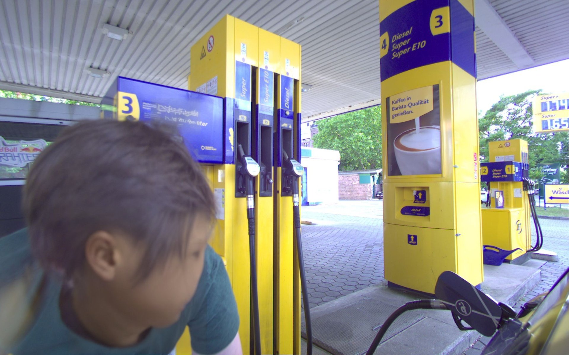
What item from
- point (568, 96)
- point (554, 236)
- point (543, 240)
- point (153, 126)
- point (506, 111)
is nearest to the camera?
point (153, 126)

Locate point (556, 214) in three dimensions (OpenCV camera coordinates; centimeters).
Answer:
(1480, 206, 1576)

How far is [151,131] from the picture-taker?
1.20 m

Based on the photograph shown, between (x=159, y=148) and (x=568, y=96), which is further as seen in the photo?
(x=568, y=96)

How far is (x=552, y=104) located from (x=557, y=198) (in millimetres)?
5937

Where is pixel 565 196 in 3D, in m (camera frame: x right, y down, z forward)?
(17.57, 1.33, 18.15)

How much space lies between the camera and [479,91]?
3757 millimetres

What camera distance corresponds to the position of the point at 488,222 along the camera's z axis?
529cm

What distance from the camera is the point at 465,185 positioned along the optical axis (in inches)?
134

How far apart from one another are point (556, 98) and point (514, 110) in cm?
916

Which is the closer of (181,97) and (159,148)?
(159,148)

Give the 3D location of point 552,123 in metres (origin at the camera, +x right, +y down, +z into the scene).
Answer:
(15.10, -2.69, 16.32)

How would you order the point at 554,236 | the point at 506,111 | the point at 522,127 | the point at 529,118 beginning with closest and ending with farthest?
the point at 554,236 < the point at 522,127 < the point at 506,111 < the point at 529,118

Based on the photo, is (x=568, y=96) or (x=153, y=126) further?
(x=568, y=96)

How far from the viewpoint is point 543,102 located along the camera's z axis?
1654cm

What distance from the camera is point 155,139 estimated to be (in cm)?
120

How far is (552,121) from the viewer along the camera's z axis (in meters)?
16.3

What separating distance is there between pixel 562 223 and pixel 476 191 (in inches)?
569

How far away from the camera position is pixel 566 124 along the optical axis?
16038 millimetres

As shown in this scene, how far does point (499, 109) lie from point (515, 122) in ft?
9.97

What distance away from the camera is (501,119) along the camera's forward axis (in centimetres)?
2338

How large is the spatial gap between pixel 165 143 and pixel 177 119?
0.39 ft

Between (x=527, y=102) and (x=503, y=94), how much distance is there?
1649 millimetres
